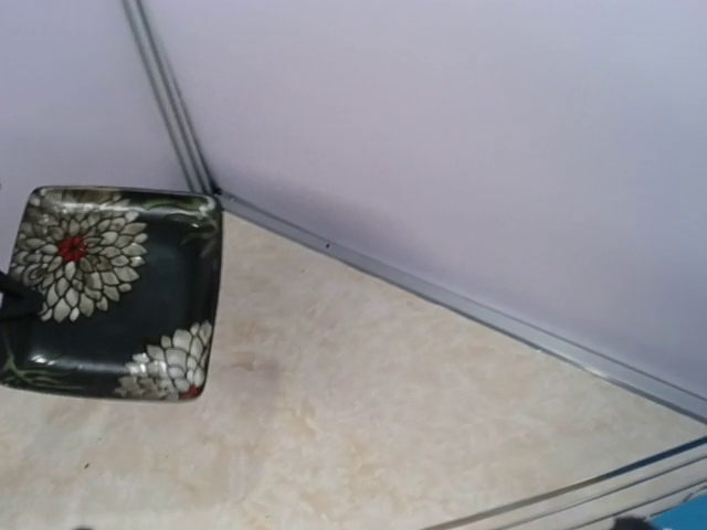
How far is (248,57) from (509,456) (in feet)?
1.84

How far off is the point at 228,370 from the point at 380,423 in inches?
7.75

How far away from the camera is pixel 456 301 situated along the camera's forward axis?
681mm

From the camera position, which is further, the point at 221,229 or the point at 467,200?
the point at 467,200

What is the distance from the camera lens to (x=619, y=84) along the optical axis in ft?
1.33

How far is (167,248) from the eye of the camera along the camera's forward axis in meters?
0.50

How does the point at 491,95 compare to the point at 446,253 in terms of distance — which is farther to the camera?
the point at 446,253

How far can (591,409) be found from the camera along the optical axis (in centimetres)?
53.3

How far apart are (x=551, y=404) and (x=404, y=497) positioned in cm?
17.7

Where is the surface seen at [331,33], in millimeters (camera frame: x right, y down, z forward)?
(-17, -247, 575)

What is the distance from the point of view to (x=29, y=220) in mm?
491

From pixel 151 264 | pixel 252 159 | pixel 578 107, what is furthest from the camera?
pixel 252 159

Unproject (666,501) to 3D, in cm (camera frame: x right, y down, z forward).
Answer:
(28.8, 21.4, 44.6)

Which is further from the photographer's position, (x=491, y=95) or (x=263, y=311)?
(x=263, y=311)

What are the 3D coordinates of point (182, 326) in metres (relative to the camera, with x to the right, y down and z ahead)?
(-0.142, 0.052, 0.471)

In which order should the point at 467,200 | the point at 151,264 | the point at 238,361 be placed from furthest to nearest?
the point at 238,361
the point at 467,200
the point at 151,264

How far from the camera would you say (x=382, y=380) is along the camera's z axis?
60.5 cm

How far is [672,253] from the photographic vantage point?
460mm

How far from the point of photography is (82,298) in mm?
478

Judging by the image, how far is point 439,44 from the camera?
497mm

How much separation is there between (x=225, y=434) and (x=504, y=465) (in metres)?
0.29

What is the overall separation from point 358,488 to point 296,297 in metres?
0.28

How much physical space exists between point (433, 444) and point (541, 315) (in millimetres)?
202
